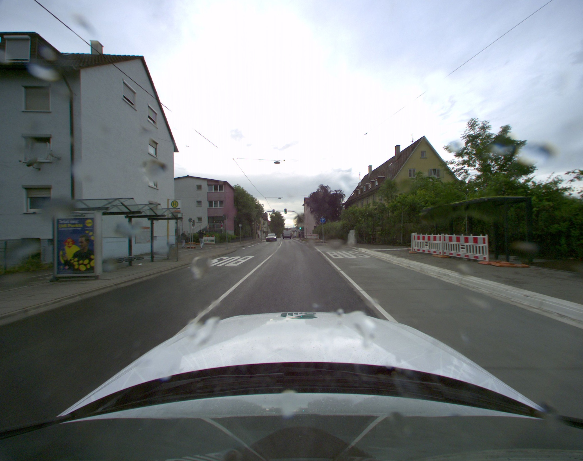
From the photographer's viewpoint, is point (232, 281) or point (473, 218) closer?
point (232, 281)

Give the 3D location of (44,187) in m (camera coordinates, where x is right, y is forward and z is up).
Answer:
(-13.06, 11.35, 2.12)

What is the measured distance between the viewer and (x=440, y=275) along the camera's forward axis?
700cm

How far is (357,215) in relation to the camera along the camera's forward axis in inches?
907

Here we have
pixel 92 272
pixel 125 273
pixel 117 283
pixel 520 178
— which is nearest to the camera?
pixel 117 283

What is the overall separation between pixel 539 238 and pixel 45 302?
1653 centimetres

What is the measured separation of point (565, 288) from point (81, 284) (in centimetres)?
1207

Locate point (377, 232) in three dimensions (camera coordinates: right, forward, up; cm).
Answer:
(735, 1962, -32)

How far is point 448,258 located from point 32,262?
18.8 meters

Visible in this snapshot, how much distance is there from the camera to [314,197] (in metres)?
47.3

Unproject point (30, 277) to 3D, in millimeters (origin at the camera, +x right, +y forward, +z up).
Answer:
(-9541, 7852, -1728)

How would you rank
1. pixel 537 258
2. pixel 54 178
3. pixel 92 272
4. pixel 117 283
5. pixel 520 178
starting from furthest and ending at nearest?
1. pixel 520 178
2. pixel 54 178
3. pixel 537 258
4. pixel 92 272
5. pixel 117 283

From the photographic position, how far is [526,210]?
27.4 ft

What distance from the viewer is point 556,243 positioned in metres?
8.92

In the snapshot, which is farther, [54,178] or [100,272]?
[54,178]

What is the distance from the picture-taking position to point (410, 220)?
17102 millimetres

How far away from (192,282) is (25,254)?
11.9 meters

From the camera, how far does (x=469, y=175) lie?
17.3m

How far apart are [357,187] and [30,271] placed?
47861 millimetres

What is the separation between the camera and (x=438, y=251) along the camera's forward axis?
10.5m

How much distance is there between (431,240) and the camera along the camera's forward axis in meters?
11.0

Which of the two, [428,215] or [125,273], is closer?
[125,273]

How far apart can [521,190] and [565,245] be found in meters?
3.13
